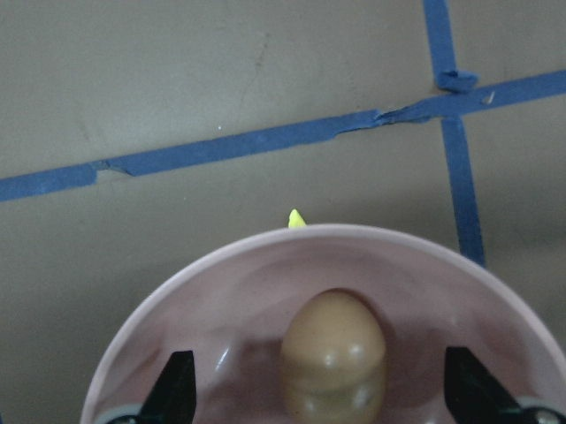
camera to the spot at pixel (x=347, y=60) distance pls 6.9 inches
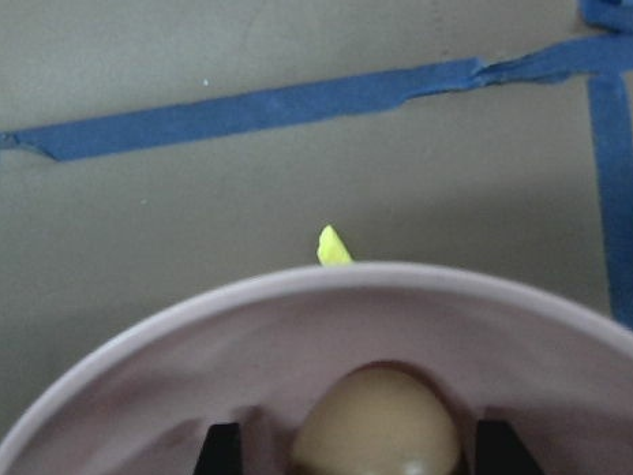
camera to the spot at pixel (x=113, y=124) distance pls 6.4 inches
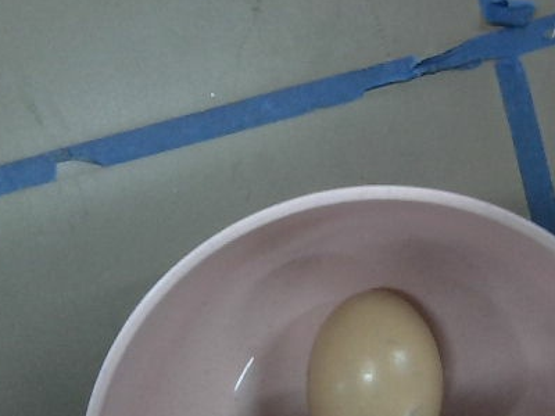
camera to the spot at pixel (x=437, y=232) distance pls 6.9 inches
